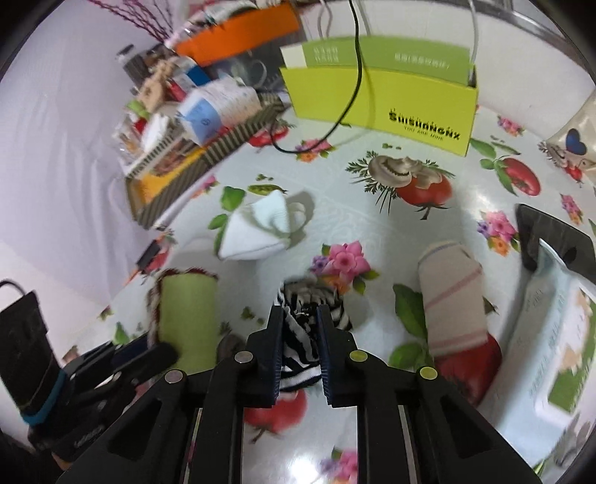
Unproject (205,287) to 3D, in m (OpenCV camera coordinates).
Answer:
(-0.069, 0.026, 0.161)

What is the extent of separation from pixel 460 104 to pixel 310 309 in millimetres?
253

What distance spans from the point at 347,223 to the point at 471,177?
162 millimetres

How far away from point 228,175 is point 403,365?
1.012 feet

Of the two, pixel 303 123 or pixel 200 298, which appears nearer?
pixel 200 298

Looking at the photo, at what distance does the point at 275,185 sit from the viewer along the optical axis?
26.6cm

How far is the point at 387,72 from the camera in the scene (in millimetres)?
180

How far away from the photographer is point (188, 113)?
1.068 feet

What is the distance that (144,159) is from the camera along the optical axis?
420mm

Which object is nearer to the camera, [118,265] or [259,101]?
[259,101]

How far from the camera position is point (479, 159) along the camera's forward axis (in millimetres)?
202

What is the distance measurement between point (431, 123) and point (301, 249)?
8.45 inches

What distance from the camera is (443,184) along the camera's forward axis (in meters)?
0.202

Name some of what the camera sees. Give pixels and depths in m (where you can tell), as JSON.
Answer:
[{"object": "beige striped sock", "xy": [451, 294], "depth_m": 0.119}, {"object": "white sock", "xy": [260, 227], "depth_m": 0.184}, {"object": "black-and-white striped sock", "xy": [309, 328], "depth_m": 0.115}, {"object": "wipes pack", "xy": [551, 335]}, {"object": "yellow-green box", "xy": [380, 93], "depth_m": 0.213}]

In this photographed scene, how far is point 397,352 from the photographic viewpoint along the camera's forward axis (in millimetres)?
149

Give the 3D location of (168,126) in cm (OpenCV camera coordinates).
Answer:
(-31.9, -31.5, 44.0)

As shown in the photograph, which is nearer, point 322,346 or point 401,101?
point 322,346

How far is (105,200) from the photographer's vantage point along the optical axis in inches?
28.62
